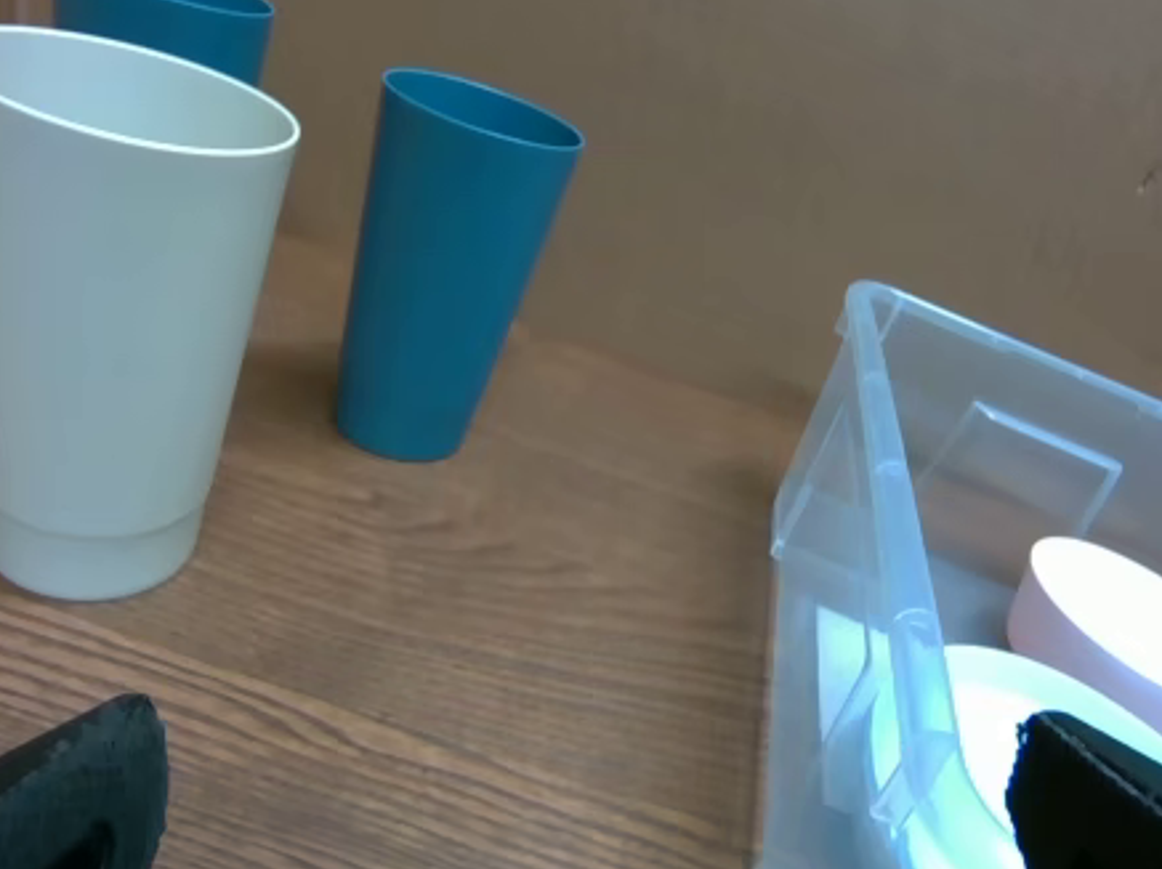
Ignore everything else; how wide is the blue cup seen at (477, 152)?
Roughly 72 mm.
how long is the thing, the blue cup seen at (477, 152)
Roughly 178 mm.
